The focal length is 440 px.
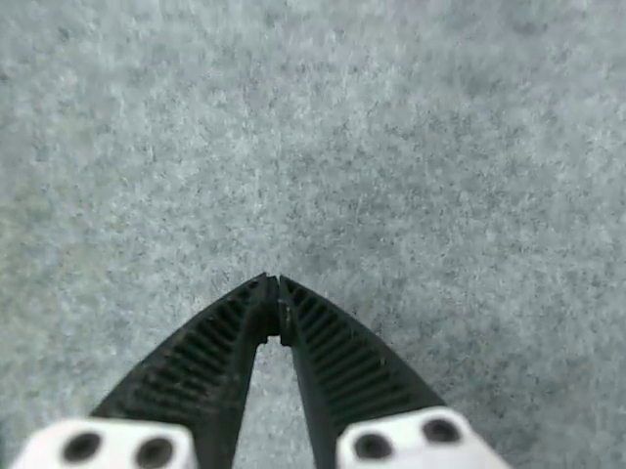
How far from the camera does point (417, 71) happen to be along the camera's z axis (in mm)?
161

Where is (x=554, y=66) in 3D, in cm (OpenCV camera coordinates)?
(9.0, -5.9, 16.4)

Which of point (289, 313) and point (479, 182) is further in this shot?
point (479, 182)

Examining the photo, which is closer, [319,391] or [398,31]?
[319,391]

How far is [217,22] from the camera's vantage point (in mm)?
157

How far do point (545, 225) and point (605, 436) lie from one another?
3.07 inches

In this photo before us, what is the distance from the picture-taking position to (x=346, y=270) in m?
0.156

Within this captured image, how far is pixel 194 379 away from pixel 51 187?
0.096 meters

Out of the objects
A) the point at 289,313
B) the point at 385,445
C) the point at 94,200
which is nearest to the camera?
the point at 385,445

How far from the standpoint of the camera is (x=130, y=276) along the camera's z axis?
149mm

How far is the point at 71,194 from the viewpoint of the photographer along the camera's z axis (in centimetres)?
14.9

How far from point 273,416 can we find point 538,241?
112mm

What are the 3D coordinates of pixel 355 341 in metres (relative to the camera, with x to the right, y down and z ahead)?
(0.011, 0.026, 0.103)

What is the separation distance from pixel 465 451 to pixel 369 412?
0.018 meters

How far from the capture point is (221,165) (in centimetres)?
15.4

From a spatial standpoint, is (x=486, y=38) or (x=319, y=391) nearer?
(x=319, y=391)

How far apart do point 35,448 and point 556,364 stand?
6.23 inches

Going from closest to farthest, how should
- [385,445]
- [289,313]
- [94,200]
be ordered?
[385,445]
[289,313]
[94,200]

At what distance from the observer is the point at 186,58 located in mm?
156

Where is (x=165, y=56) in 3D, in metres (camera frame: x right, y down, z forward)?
(-0.049, -0.060, 0.155)

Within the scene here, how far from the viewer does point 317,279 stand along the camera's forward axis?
15.5 centimetres

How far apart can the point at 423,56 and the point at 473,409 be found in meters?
0.127

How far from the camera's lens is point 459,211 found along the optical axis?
0.160m
